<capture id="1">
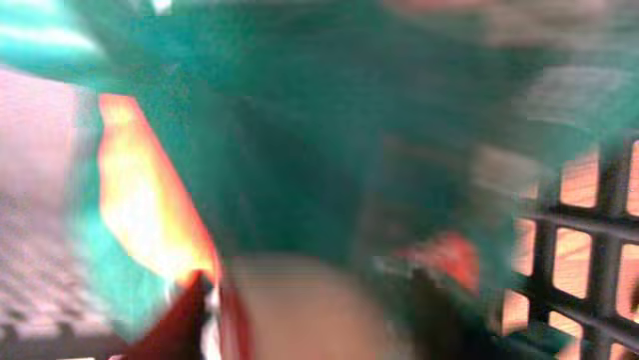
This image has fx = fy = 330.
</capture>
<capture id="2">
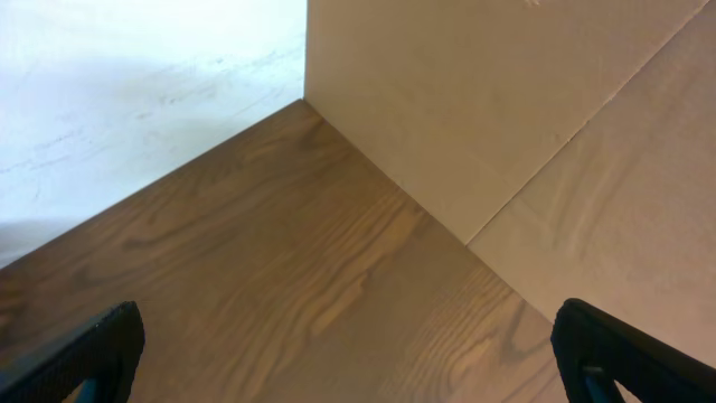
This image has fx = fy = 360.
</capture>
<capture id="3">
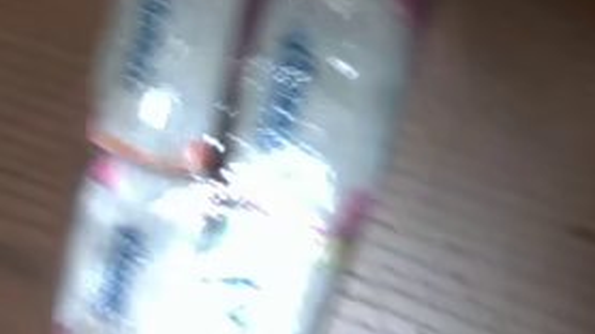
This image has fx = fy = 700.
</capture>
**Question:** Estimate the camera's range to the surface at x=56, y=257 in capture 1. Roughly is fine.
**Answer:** approx. 25 cm

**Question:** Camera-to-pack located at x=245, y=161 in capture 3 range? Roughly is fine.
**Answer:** approx. 15 cm

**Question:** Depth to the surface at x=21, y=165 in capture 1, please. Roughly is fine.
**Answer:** approx. 24 cm

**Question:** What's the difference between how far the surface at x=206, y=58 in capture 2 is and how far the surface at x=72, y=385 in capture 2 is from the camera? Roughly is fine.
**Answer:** approx. 43 cm

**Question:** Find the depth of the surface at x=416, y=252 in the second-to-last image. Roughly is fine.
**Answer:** approx. 58 cm

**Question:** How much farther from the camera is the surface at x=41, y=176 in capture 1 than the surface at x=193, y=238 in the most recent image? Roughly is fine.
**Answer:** 9 cm

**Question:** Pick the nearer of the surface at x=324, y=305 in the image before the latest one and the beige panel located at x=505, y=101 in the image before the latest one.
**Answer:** the beige panel located at x=505, y=101 in the image before the latest one

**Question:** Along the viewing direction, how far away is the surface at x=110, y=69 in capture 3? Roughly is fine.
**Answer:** approx. 15 cm

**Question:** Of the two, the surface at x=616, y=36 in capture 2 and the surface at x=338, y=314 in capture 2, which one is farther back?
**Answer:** the surface at x=338, y=314 in capture 2

